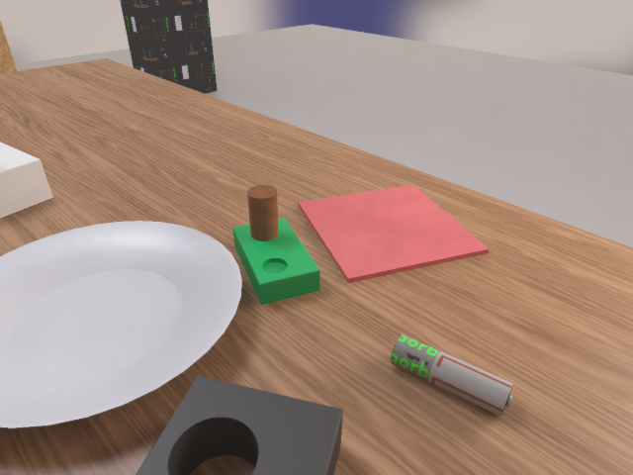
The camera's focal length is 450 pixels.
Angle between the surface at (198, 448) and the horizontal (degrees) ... 90 degrees
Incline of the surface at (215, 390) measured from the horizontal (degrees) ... 0 degrees
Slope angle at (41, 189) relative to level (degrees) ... 90 degrees
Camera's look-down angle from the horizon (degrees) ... 33 degrees
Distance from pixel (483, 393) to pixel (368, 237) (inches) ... 5.3 inches
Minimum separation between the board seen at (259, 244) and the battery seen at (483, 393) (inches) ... 2.3 inches
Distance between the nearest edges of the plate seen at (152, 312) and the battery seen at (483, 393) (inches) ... 2.9 inches
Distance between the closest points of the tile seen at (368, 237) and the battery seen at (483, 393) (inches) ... 2.2 inches
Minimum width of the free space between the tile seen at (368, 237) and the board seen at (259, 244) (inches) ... 0.7 inches
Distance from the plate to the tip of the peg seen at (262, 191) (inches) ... 1.1 inches
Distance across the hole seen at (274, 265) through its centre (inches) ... 0.6 inches
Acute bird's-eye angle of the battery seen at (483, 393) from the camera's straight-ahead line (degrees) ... 56 degrees
